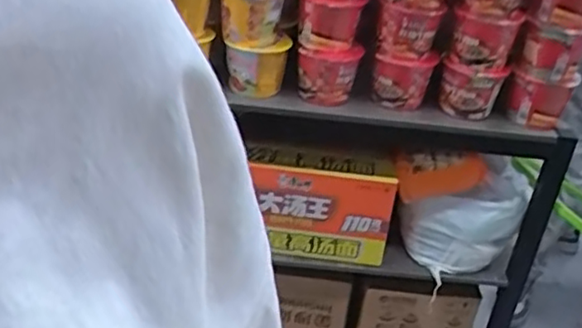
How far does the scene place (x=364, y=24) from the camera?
1.32 metres

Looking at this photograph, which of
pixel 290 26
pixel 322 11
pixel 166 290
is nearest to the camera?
pixel 166 290

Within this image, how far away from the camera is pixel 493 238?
4.736 ft

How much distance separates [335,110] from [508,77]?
343 mm

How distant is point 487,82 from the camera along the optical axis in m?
1.22

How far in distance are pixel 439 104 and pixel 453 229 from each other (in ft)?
1.05

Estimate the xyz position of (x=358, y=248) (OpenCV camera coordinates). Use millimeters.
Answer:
(150, 189, 1440)

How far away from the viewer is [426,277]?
58.63 inches

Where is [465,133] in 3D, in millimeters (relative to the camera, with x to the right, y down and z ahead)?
(361, -62, 1335)

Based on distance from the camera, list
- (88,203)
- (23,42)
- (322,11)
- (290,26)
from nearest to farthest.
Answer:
(23,42) < (88,203) < (322,11) < (290,26)

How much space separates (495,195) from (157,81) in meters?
1.32

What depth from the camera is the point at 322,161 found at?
4.533 feet

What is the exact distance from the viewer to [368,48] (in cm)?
131.0

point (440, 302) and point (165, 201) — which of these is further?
point (440, 302)

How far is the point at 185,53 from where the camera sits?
0.701 ft

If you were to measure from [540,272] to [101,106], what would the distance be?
2354 millimetres

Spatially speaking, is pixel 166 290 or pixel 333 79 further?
pixel 333 79

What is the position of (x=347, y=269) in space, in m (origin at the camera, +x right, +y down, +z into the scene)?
(0.135, 0.253, 1.545)

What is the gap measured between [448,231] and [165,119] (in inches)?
51.81

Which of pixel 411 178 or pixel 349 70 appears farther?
pixel 411 178

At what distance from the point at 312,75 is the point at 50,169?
3.547 feet

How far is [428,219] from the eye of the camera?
57.05 inches

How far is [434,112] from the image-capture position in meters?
1.29
